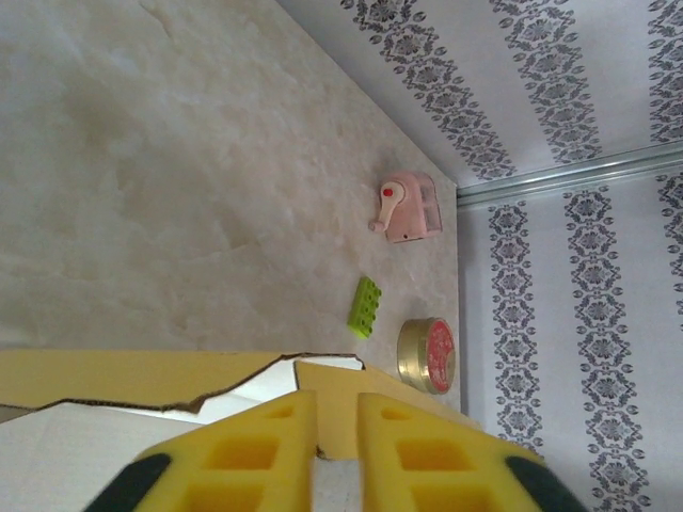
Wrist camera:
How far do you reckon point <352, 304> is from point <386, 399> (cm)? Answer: 37.8 centimetres
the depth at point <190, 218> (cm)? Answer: 30.5 centimetres
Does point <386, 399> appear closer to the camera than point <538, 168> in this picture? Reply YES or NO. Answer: YES
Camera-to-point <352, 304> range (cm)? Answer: 46.3 centimetres
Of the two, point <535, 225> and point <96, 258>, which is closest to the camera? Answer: point <96, 258>
